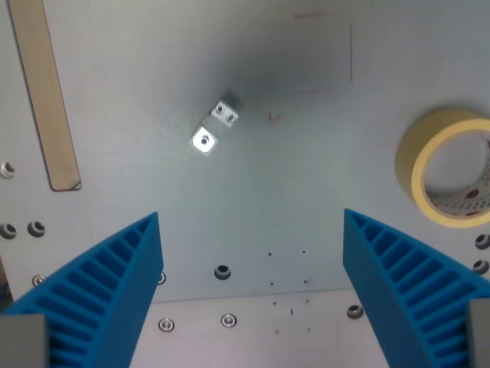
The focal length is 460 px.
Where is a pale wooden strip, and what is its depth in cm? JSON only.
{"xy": [47, 91], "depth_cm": 43.5}
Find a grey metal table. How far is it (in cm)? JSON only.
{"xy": [306, 168], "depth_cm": 46.5}
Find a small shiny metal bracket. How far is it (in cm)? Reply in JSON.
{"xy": [213, 128], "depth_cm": 42.7}
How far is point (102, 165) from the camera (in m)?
0.463
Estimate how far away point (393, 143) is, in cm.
45.5
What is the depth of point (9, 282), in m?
0.516
